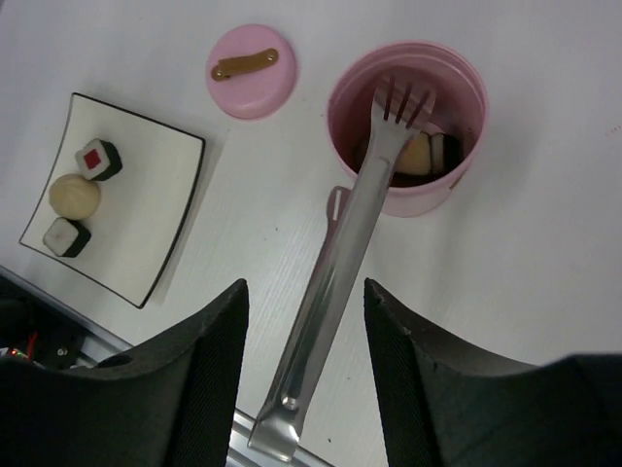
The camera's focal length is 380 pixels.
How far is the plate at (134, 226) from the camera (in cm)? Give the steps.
Real span ≈ 21.6 cm
Edges: (85, 276), (143, 116)
Apparent span = sqrt((143 - 85)^2 + (276 - 116)^2) = 170 px
Depth = focal length * real span / apparent span = 380 * 21.6 / 170 = 48.3 cm
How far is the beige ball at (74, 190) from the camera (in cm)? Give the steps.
Real span ≈ 5.6 cm
Edges: (74, 174), (74, 219)
Apparent span = 219 - 174 = 45 px
Depth = focal length * real span / apparent span = 380 * 5.6 / 45 = 47.3 cm
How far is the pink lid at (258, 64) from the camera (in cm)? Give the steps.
Real span ≈ 10.4 cm
Edges: (215, 102), (285, 42)
Apparent span = sqrt((285 - 215)^2 + (102 - 42)^2) = 92 px
Depth = focal length * real span / apparent span = 380 * 10.4 / 92 = 43.0 cm
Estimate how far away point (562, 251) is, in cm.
35.7
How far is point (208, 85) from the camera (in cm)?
44.1
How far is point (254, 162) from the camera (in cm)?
44.3
